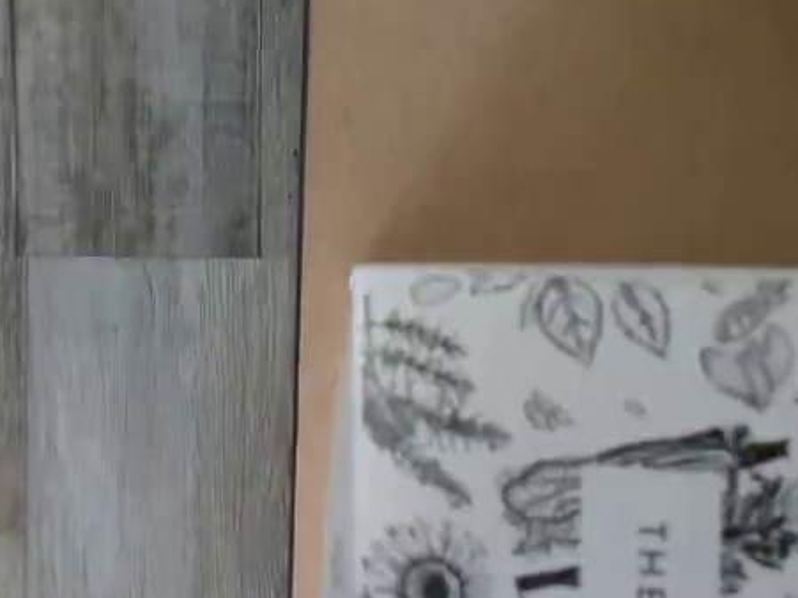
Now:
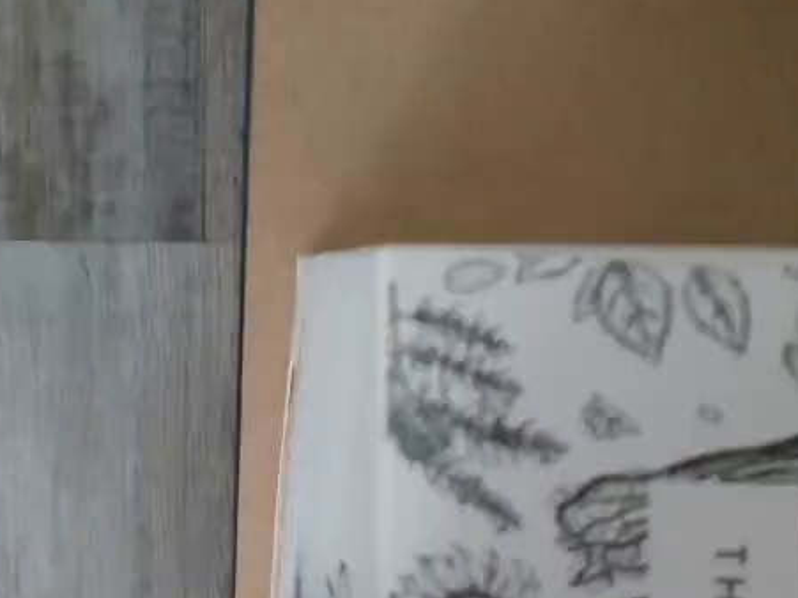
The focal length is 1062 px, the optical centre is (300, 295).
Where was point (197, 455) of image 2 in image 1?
[254, 459]
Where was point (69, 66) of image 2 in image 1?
[134, 91]
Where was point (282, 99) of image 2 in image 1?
[335, 124]
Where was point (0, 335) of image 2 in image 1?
[69, 345]
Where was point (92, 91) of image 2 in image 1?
[155, 114]
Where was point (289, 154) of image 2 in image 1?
[341, 175]
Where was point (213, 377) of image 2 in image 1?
[268, 385]
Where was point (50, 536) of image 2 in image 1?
[115, 536]
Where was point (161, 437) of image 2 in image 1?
[220, 442]
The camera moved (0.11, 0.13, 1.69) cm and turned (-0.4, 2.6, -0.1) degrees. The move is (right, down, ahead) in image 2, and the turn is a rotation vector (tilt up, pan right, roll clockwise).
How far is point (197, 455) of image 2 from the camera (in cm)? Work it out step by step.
In image 1: (254, 459)
Lens distortion: small
Without the rotation = (254, 459) rotated by (0.4, -2.6, 0.1) degrees = (205, 452)
Parallax in x = 205 − 197 = 8 px, too small to triangulate
Depth ≈ 35.7 cm
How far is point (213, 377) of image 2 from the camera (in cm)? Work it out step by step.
In image 1: (268, 385)
Lens distortion: small
Without the rotation = (268, 385) rotated by (0.4, -2.6, 0.1) degrees = (220, 378)
Parallax in x = 220 − 213 = 7 px, too small to triangulate
Depth ≈ 35.6 cm
